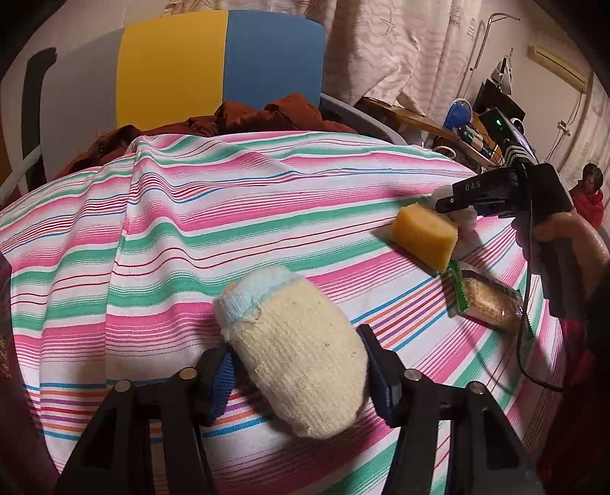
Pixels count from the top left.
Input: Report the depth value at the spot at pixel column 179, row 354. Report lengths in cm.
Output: Somewhere near 10.1 centimetres.
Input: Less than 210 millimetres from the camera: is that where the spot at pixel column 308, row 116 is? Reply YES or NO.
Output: NO.
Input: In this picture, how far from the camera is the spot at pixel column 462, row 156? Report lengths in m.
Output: It's about 1.181 metres away.
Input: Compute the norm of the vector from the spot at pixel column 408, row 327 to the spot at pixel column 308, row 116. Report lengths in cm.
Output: That's roughly 35.6 centimetres.
